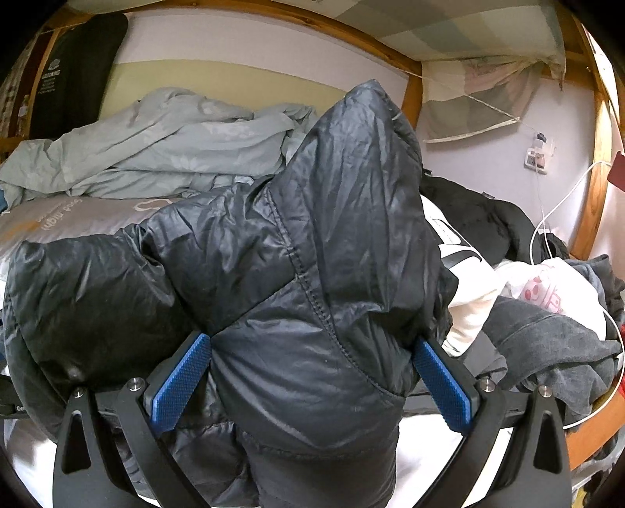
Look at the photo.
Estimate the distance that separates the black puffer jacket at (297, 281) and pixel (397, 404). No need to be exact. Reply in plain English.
The straight-line distance between the black puffer jacket at (297, 281) and pixel (397, 404) is 0.07 m.

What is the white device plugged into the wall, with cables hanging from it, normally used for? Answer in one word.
Charging

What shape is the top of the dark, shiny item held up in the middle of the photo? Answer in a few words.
A rounded point

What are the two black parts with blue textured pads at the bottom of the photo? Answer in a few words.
Gripper fingers

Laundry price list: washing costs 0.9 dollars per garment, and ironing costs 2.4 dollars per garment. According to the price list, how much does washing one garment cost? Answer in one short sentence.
Washing one garment costs 0.9 dollars.

